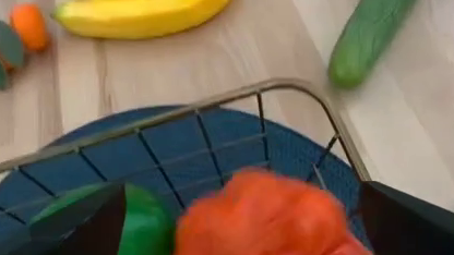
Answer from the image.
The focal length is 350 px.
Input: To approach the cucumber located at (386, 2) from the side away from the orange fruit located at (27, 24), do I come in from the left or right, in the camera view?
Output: right
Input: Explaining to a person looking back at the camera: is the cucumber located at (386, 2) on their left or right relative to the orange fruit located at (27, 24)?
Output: left
